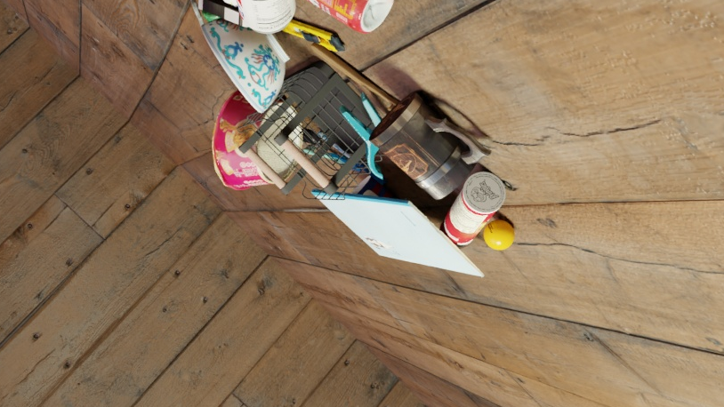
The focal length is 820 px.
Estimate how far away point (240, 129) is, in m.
1.339
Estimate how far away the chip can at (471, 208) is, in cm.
108.7
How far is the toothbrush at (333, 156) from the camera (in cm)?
141.5
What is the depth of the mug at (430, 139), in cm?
95.8
